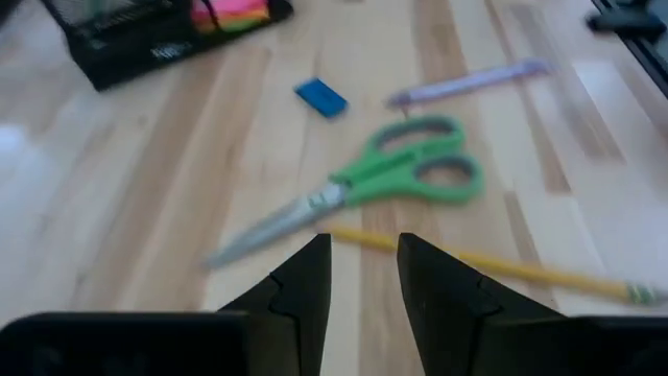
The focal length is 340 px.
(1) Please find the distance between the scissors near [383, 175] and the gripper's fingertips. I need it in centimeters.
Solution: The Euclidean distance from the gripper fingertips to the scissors near [383, 175] is 11.9 cm.
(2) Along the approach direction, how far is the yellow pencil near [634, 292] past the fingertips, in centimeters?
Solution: Depth-wise, along the approach, the yellow pencil near [634, 292] lies in front of the fingers by 5.1 cm.
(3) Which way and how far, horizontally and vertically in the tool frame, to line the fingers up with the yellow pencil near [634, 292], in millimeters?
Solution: To center the yellow pencil near [634, 292] on the tool axis, the gripper moves 146 mm right and 54 mm down.
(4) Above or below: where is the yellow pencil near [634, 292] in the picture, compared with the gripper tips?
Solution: In the picture, the yellow pencil near [634, 292] is below the gripper tips.
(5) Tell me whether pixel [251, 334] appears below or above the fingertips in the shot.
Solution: In the shot, pixel [251, 334] is below the fingertips.
